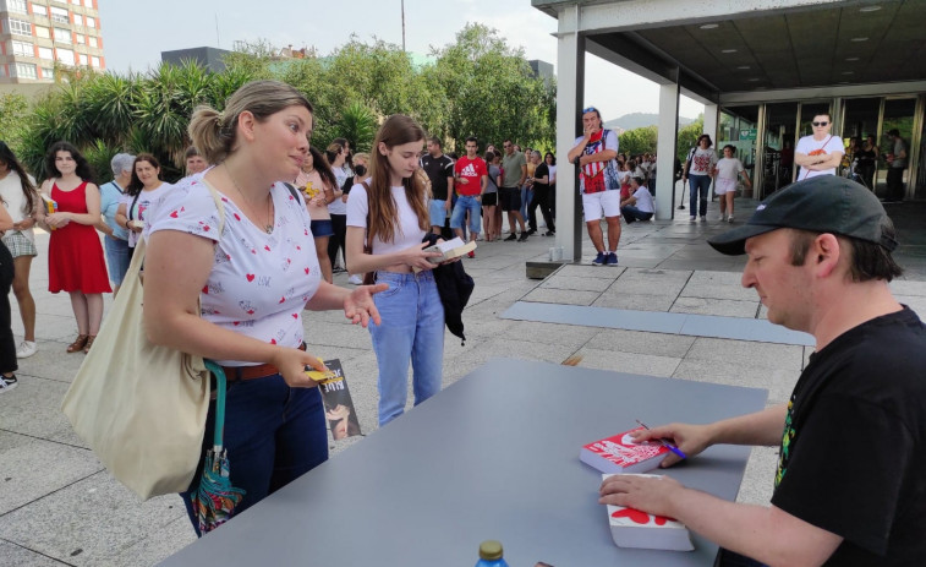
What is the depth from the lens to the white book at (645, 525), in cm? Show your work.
Edge pixels: (608, 525), (691, 538)
Physical span across the line of sight ≈ 16.3 cm
Span in the image = √((691 − 608)² + (538 − 525)²) = 84 px
Focal length ≈ 620 px
Depth = focal length × physical span ÷ span in the image = 620 × 16.3 ÷ 84 = 120.3 cm
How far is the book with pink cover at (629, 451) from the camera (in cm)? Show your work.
Edge pixels: (586, 464), (660, 442)
Physical span across the line of sight ≈ 19.0 cm
Span in the image = √((660 − 586)² + (464 − 442)²) = 77 px
Depth = focal length × physical span ÷ span in the image = 620 × 19.0 ÷ 77 = 153.0 cm
